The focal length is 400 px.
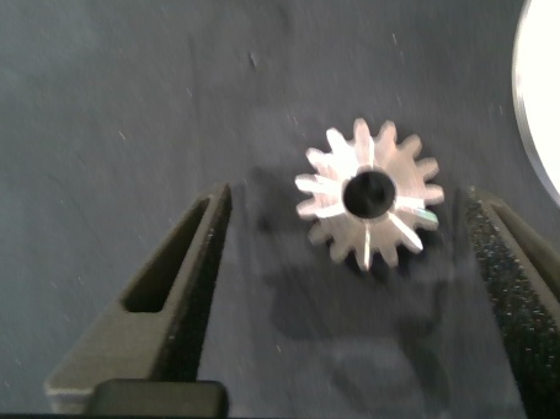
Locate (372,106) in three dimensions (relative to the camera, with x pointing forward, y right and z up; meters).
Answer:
(0.133, 0.032, 0.035)

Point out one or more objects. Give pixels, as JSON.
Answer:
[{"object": "loose planetary gear", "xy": [368, 193]}]

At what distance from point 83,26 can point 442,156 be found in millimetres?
131

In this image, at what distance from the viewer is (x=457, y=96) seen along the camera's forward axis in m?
0.130

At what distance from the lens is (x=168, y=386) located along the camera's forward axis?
0.064m

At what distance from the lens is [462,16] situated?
0.418 ft

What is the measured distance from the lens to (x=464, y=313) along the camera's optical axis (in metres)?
0.136

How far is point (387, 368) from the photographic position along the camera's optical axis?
14.1cm

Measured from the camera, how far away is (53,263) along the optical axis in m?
0.151

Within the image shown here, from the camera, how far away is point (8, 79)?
147 millimetres

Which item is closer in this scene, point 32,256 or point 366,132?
point 366,132

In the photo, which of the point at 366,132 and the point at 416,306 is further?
the point at 416,306

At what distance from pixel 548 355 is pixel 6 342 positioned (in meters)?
0.174

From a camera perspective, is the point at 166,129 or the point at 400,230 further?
the point at 166,129

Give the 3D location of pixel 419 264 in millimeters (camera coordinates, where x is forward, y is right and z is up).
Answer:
(136, 49, -19)

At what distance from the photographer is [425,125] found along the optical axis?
13.2 centimetres

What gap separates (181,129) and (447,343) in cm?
12.1

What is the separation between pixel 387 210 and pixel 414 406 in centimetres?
7.8
